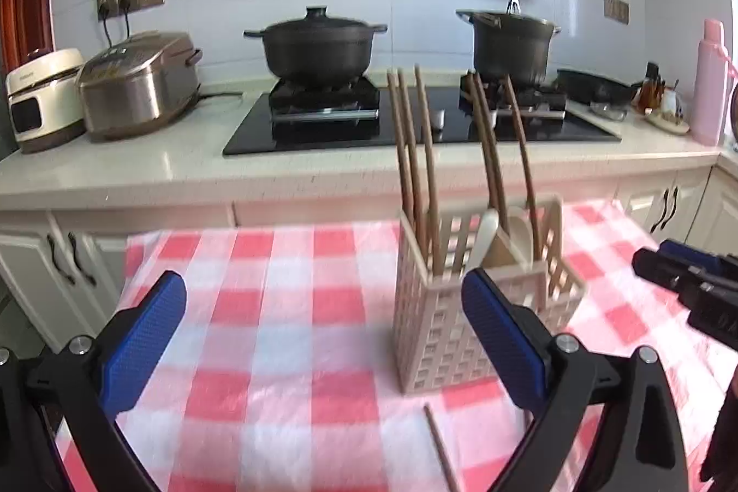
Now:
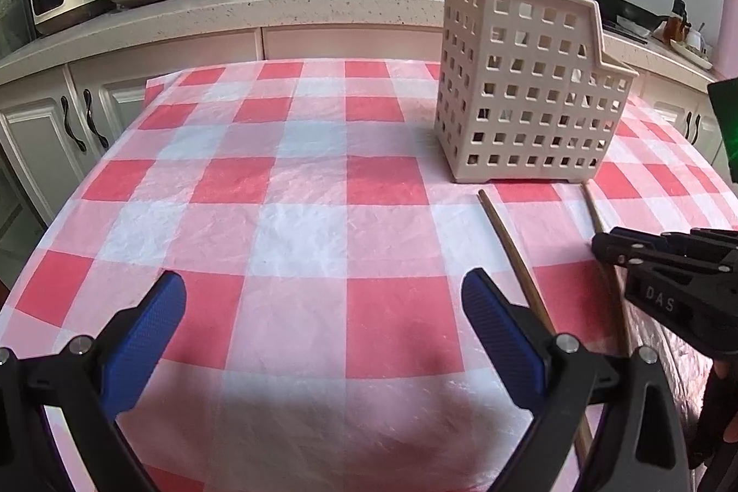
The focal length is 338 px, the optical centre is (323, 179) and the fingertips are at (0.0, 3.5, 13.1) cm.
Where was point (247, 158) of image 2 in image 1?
[227, 371]
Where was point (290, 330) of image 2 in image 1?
out of view
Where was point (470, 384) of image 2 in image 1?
out of view
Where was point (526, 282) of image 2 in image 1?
[454, 491]
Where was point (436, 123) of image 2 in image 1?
[393, 326]
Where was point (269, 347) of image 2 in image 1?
out of view
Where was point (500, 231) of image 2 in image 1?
[438, 444]
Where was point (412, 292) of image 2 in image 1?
out of view
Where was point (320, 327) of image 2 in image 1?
out of view
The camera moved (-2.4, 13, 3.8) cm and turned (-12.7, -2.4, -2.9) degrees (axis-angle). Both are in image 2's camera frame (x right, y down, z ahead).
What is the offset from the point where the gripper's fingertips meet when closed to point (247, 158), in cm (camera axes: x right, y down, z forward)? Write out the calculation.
In image 1: (227, 371)
Lens distortion: too large to triangulate
Estimated depth ≈ 27.1 cm
Right of the camera ≈ -6.2 cm
Down from the camera ≈ -1.8 cm
Offset = (right, down, depth) − fingertips = (-6.2, -1.8, 27.1) − (0.0, 3.5, 13.1) = (-6.2, -5.3, 14.0) cm
Would the fingertips close on that exact spot? no
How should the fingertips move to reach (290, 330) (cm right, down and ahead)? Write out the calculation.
In image 1: out of view, so can't triangulate
Estimated depth ≈ 15.3 cm
Right of the camera ≈ -1.6 cm
Down from the camera ≈ 7.3 cm
Offset = (right, down, depth) − fingertips = (-1.6, 7.3, 15.3) − (0.0, 3.5, 13.1) = (-1.6, 3.8, 2.2) cm
Would the fingertips close on that exact spot? no
